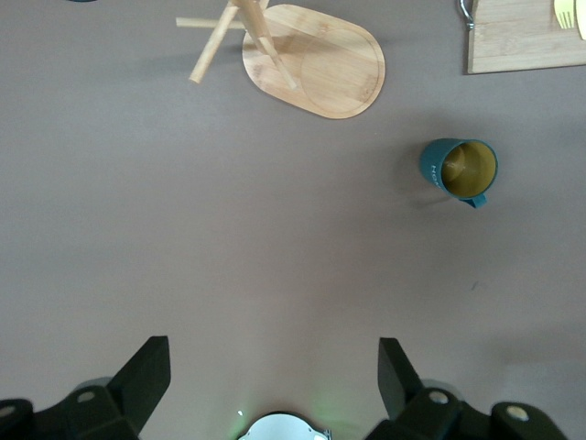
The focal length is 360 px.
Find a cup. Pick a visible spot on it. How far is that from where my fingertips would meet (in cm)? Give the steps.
Where the fingertips would meet: pixel (273, 358), depth ≈ 16.4 cm
Cup: pixel (461, 167), depth ≈ 57.5 cm
Forward = object depth − fingertip depth = 57.5 − 16.4 = 41.1 cm
Right of the fingertips ≈ 27.9 cm
Down from the fingertips ≈ -15.4 cm
Straight-line distance = √(forward² + right² + down²) = √(41.1² + 27.9² + (-15.4)²) = 52.0 cm
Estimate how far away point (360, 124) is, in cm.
56.5
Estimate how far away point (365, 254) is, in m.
0.625
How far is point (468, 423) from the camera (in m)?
0.100
